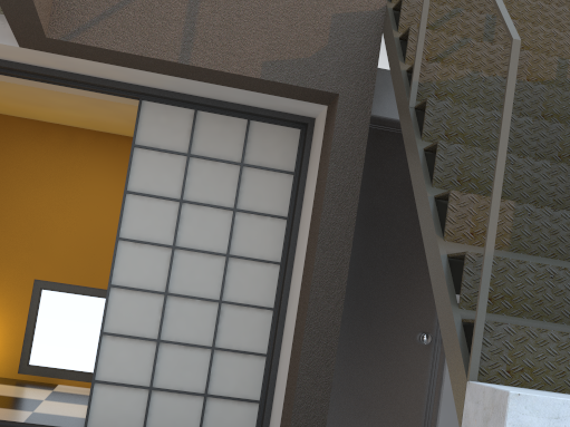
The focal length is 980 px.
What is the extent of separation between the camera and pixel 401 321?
529 cm

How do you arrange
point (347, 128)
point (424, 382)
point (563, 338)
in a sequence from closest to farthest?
point (563, 338), point (347, 128), point (424, 382)

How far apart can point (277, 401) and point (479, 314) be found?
8.40 ft

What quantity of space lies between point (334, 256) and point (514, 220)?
1497mm

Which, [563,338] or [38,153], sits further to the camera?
[38,153]

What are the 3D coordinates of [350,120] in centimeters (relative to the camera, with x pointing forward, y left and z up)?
(491, -33, 46)

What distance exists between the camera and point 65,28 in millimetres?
4746

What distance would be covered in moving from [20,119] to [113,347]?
3289mm

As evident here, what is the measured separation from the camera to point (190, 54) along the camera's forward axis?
4820 mm

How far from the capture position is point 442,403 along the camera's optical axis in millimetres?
5173

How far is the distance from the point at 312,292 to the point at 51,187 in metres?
3.89

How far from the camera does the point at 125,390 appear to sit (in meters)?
5.40

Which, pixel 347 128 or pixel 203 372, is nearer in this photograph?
pixel 347 128

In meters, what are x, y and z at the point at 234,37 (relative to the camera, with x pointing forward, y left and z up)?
(4.86, 0.24, 0.86)

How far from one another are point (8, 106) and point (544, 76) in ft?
15.0

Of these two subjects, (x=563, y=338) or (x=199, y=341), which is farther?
(x=199, y=341)

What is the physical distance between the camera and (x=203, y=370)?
18.0 feet

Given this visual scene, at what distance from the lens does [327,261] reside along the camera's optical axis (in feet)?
15.8

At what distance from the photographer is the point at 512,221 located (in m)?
3.47

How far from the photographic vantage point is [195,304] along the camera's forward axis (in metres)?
5.50

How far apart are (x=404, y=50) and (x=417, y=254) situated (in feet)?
3.92

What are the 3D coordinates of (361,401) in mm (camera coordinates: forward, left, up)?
(5220, -411, -1005)

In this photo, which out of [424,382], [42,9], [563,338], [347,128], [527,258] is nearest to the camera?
[563,338]
